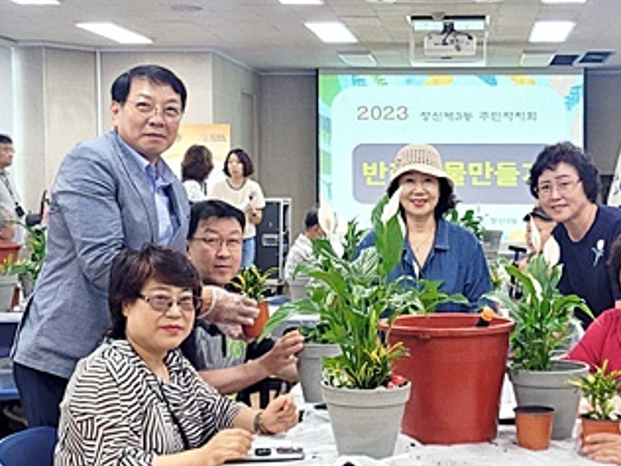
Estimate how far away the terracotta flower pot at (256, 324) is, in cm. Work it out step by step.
Opposite edges: (268, 302), (245, 339)
True size ≈ 11.8 cm
Size in pixels = √((268 - 245)² + (339 - 302)²) = 44 px
Focal length ≈ 1160 px
Distance = focal length × true size / size in pixels = 1160 × 11.8 / 44 = 311.1 cm
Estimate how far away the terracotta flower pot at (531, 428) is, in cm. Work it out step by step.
Opposite edges: (534, 405), (534, 451)
True size ≈ 9.5 cm
Size in pixels = 451 - 405 = 46 px
Distance = focal length × true size / size in pixels = 1160 × 9.5 / 46 = 239.6 cm
